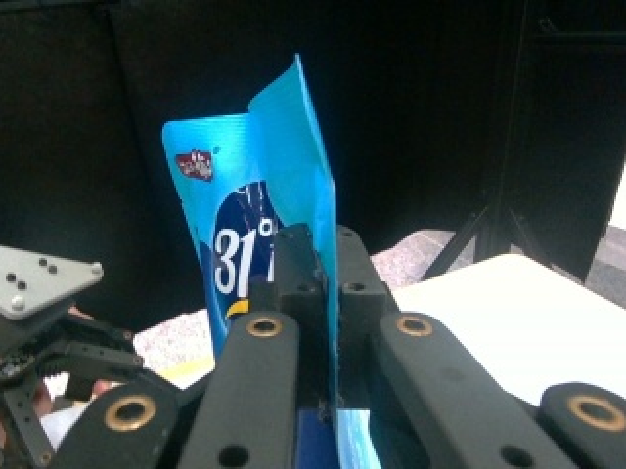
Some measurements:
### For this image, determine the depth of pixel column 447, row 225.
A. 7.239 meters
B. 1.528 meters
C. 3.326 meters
B. 1.528 meters

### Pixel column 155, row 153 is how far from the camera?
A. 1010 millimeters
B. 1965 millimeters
A. 1010 millimeters

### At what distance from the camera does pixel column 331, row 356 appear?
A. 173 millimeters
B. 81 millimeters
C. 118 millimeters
B. 81 millimeters

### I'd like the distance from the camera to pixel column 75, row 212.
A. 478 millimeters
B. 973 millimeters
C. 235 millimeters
B. 973 millimeters

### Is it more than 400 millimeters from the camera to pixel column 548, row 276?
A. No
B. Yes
B. Yes

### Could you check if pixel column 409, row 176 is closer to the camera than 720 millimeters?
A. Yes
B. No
B. No

